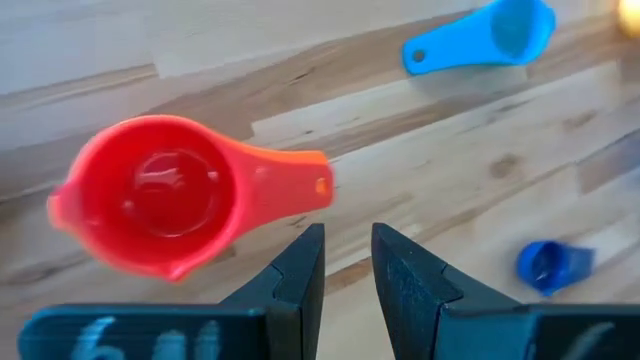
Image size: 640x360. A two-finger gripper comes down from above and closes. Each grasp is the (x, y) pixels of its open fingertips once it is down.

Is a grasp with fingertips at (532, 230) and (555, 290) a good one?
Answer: Yes

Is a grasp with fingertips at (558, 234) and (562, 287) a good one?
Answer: Yes

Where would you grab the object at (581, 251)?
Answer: [[550, 302], [561, 223]]

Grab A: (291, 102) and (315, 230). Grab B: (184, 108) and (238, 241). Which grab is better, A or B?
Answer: B

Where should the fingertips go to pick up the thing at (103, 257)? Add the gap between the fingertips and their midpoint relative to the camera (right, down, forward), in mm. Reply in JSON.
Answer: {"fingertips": [[180, 109], [236, 243]], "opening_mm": 90, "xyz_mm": [-70, -2, 201]}

